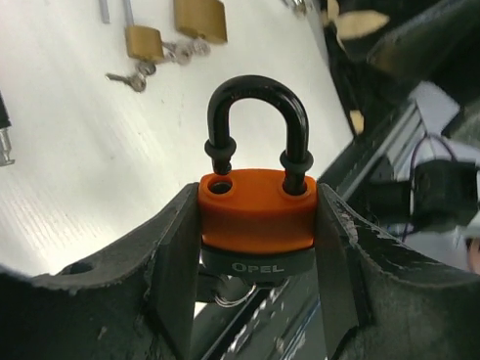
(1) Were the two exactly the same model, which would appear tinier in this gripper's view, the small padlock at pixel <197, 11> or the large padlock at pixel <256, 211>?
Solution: the small padlock
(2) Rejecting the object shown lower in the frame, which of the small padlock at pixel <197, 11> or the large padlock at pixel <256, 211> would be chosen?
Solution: the small padlock
